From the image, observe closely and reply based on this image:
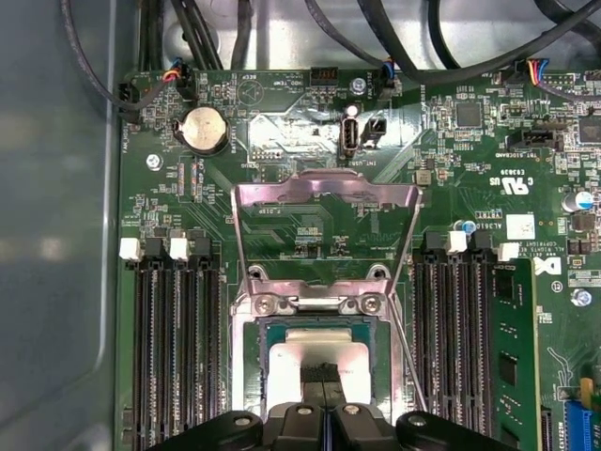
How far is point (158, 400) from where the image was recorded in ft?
0.534

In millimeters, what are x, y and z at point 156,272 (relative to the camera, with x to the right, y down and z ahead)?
(-62, 19, 163)

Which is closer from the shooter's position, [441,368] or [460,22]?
[441,368]

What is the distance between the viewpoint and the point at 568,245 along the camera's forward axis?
169mm

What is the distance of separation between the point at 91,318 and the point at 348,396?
112 millimetres

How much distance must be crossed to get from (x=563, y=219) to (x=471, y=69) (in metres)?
0.081

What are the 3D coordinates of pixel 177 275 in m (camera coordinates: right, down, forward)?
(-0.053, 0.020, 0.163)

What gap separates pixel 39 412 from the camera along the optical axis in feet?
0.397

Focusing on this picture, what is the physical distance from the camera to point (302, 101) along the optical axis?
174 millimetres

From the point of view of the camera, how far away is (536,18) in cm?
19.0

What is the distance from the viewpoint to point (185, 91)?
6.56 inches

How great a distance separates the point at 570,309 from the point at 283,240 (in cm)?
13.5

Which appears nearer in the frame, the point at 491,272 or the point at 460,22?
the point at 491,272

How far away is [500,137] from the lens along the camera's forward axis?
173 millimetres

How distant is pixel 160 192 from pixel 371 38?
0.428 feet

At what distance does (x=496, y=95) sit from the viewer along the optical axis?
0.174 m

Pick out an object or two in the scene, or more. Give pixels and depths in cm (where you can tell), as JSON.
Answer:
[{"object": "metal load plate", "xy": [325, 181]}, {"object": "coin battery", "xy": [204, 130], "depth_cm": 16.7}, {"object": "cpu", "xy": [292, 361], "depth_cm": 15.9}]
